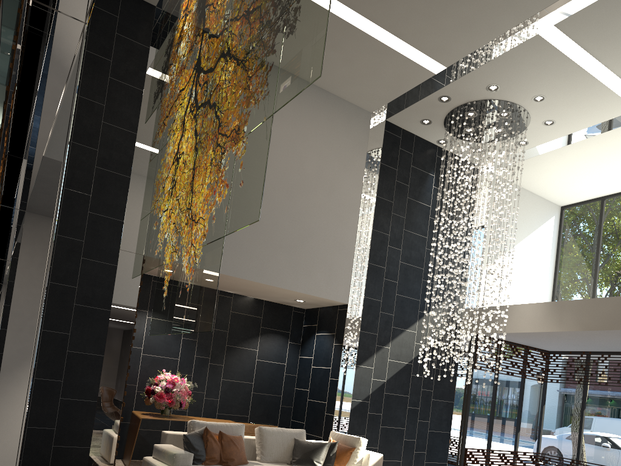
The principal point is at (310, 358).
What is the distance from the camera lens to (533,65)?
6.81 metres

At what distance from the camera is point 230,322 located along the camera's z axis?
28.3 feet

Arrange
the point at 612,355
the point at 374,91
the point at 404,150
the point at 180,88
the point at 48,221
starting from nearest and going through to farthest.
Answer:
the point at 48,221 → the point at 180,88 → the point at 374,91 → the point at 404,150 → the point at 612,355

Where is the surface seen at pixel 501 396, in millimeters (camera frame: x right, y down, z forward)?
(3768, 745, 10299)

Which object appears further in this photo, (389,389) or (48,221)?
(389,389)

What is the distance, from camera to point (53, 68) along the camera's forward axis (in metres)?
2.13

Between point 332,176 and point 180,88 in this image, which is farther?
point 332,176

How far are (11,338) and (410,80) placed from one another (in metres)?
7.15

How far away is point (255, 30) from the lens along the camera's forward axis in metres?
3.11

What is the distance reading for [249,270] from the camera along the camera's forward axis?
7.37 m

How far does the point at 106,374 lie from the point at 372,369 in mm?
4137

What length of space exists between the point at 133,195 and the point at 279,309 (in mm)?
3298

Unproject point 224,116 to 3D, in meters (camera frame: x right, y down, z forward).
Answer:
(-0.55, -1.55, 3.35)

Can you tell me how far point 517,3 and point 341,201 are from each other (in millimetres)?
3334

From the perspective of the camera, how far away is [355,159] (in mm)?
8310

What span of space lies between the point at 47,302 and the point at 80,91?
2.53 metres

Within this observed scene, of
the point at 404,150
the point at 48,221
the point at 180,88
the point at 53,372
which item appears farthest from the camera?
the point at 404,150

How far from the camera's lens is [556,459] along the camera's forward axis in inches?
414

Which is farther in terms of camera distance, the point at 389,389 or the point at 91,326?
the point at 389,389

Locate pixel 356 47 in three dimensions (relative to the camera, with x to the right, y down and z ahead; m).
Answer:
(0.60, -4.11, 6.90)

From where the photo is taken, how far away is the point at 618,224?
10.1 m

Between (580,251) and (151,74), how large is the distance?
8718 millimetres

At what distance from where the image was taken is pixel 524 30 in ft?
20.4
